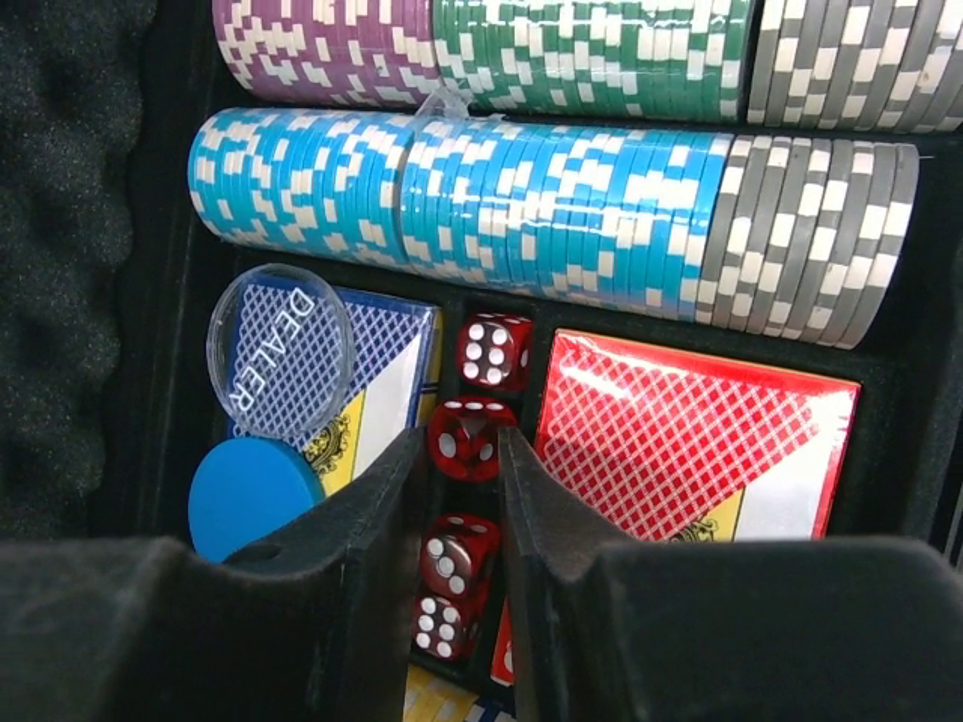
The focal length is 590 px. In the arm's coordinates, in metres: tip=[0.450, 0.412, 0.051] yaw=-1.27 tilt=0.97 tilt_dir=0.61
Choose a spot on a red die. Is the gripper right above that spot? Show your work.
Red die: at (462, 429)
Going straight down, the gripper lands at: (461, 442)
Gap right in the image ≈ 0.001 m
Gap up in the image ≈ 0.003 m
Image right, in the arm's axes = (cos(yaw), sin(yaw)) = (cos(-1.27), sin(-1.27)) = (0.296, -0.955)
Image up, in the arm's axes = (-sin(yaw), cos(yaw)) = (0.955, 0.296)
Move = gap right · image right + gap up · image up = 0.001 · (0.296, -0.955) + 0.003 · (0.955, 0.296) = (0.003, 0.000) m
Goal = tip + move = (0.450, 0.412) + (0.003, 0.000) = (0.453, 0.412) m
Length of the move = √(0.003² + 0.000²) = 0.003 m
Lined up (within 0.02 m)? 0.003 < 0.02, so yes
